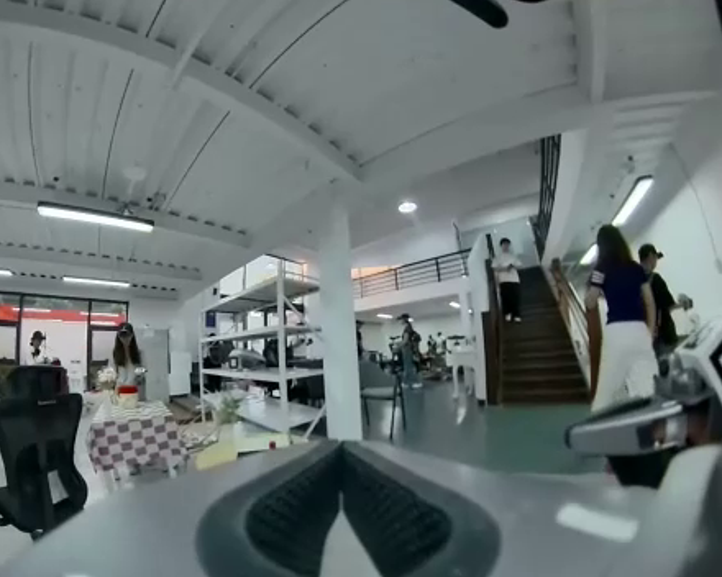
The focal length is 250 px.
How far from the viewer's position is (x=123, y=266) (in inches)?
123.41

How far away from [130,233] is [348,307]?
3103 millimetres

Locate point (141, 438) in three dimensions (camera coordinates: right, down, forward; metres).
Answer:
(-1.534, 1.031, 1.152)

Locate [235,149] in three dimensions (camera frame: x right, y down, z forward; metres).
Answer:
(-1.014, -1.195, 1.813)

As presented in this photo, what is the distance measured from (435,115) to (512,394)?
3444mm

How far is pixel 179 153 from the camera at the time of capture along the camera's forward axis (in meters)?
1.657

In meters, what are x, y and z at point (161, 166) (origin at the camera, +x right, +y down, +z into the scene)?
(-1.720, -1.152, 1.713)

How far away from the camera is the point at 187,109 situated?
1313mm

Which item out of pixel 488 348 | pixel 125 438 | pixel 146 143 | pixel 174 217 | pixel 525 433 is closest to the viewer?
pixel 125 438

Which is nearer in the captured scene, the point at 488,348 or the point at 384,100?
the point at 384,100

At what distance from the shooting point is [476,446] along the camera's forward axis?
1867 millimetres

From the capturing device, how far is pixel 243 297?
8.173 ft

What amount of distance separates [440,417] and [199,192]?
12.343 ft

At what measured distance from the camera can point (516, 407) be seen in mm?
2733

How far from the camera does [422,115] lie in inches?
69.01

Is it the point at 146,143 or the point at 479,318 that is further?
the point at 479,318

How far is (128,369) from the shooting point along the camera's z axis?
171.4 cm

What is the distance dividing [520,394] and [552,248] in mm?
3013

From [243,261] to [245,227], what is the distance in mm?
637

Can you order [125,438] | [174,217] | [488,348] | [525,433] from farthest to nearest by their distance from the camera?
[488,348] → [174,217] → [525,433] → [125,438]

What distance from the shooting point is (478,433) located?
2.141 metres

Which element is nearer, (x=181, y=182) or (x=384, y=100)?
(x=384, y=100)

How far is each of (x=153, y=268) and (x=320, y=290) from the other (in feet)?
11.575
